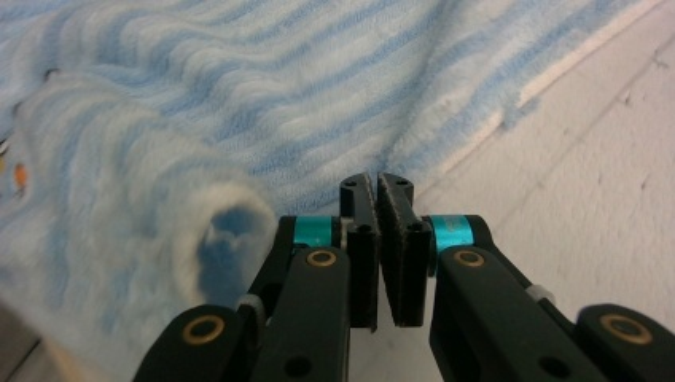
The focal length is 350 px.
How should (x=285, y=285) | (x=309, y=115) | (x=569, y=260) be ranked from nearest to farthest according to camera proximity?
(x=285, y=285) < (x=569, y=260) < (x=309, y=115)

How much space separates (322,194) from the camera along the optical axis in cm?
11.9

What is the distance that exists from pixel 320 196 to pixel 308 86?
0.146ft

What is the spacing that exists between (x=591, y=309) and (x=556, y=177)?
7.0cm

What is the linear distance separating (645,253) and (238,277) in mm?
122

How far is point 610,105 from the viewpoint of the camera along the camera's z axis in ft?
0.404

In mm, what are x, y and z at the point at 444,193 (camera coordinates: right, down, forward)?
(36, 1, 115)

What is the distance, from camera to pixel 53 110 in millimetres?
136

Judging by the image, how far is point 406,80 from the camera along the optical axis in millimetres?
131

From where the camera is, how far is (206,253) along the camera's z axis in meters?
0.095

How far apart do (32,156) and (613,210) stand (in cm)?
20.9

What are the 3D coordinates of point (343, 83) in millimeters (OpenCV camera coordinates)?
(2, -41, 132)

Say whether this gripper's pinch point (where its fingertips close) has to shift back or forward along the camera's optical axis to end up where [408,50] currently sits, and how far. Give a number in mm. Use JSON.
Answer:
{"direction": "forward", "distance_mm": 24}

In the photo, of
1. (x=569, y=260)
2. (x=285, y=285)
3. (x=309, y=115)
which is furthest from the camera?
(x=309, y=115)

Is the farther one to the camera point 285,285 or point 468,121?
point 468,121

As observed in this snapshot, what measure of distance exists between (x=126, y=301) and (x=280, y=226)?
48 millimetres

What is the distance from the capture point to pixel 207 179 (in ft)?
0.354

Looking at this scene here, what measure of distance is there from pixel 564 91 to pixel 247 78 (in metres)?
0.119

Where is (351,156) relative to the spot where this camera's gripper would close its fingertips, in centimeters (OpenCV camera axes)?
(-0.4, -1.8, 0.9)

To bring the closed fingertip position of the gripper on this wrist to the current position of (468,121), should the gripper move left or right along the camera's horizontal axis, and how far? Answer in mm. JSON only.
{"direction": "right", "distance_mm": 38}

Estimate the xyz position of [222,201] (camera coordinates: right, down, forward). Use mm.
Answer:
(-34, 3, 101)

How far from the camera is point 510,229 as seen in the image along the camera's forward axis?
110 mm

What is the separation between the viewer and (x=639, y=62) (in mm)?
129

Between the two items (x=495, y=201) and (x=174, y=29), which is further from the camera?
(x=174, y=29)

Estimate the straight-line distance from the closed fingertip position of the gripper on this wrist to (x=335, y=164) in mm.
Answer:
20

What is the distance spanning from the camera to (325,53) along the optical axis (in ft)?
0.451
